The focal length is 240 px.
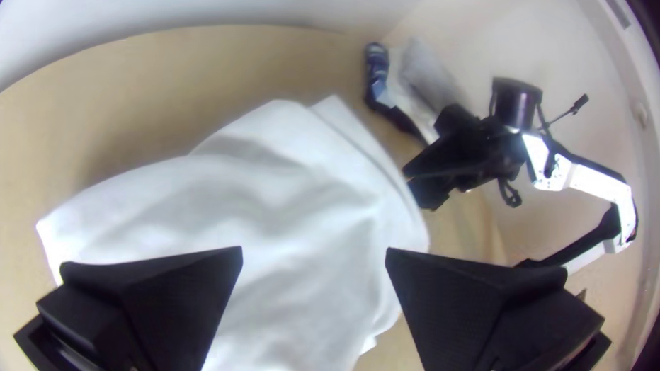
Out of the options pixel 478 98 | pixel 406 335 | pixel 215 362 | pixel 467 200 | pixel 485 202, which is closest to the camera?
pixel 215 362

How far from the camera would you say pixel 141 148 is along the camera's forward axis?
172 millimetres

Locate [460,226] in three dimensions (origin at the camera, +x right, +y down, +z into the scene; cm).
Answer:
(27.3, 8.2, 45.3)

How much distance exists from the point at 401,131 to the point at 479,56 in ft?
2.08

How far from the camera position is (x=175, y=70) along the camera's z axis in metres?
0.22

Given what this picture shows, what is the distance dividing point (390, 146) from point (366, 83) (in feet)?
0.42

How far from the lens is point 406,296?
8.8cm

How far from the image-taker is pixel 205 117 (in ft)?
0.73

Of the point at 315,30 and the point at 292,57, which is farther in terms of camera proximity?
the point at 315,30

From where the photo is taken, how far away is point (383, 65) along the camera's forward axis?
420mm

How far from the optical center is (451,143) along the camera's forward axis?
7.92 inches

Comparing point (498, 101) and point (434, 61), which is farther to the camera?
point (434, 61)

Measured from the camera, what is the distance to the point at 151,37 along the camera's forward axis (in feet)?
0.69

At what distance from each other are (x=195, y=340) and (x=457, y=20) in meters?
1.06

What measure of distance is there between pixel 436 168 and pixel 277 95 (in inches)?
8.18

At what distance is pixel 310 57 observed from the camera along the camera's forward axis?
366 millimetres

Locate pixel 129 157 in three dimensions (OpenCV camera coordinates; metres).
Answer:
(-0.177, -0.027, 0.162)

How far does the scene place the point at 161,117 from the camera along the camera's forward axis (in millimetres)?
193

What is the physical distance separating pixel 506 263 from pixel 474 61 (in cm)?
71.8

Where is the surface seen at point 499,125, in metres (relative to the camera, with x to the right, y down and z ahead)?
(0.195, -0.069, 0.225)

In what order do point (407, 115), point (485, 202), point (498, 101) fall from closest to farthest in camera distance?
1. point (498, 101)
2. point (407, 115)
3. point (485, 202)

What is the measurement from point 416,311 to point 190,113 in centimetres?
25.2
